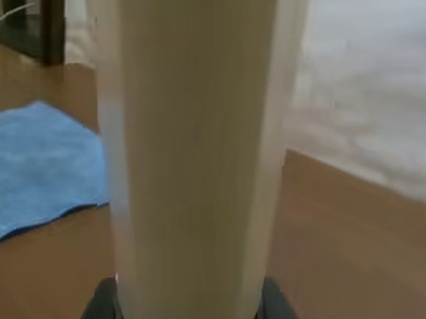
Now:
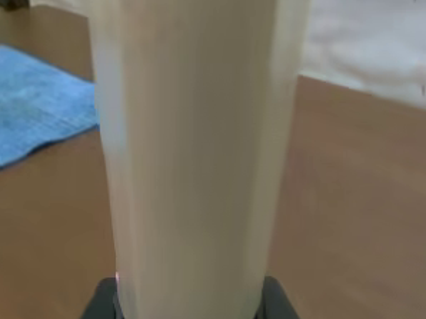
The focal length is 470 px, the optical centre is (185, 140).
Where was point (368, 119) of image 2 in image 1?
[390, 215]
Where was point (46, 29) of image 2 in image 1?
[77, 88]
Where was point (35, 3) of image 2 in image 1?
[69, 61]
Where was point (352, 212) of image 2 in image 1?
[376, 311]
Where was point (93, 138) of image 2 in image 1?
hidden
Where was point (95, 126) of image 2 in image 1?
hidden
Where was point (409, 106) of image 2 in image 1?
out of view
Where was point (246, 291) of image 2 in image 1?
on the gripper
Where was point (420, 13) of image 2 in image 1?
out of view
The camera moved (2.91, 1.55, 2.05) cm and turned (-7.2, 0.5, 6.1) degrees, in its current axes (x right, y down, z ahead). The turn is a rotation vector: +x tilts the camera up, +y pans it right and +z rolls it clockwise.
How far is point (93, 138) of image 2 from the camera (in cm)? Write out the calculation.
In image 1: hidden, so can't triangulate
Depth ≈ 46.2 cm
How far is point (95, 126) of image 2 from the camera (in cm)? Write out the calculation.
In image 1: hidden, so can't triangulate
Depth ≈ 48.2 cm
